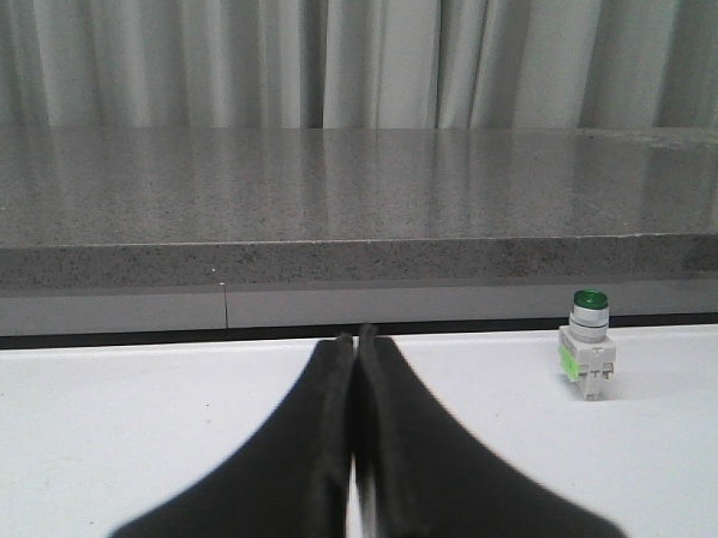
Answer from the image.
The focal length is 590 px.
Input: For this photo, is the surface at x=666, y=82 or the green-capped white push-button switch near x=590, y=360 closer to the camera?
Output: green-capped white push-button switch near x=590, y=360
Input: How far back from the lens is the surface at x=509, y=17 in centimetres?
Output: 109.4
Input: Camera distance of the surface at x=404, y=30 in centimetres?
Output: 106.1
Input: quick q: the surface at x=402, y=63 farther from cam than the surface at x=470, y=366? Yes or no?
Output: Yes.
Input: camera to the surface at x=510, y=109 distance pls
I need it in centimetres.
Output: 119.0
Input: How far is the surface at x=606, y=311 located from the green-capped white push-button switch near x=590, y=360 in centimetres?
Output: 3.9
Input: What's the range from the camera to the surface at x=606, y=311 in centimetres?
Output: 44.4
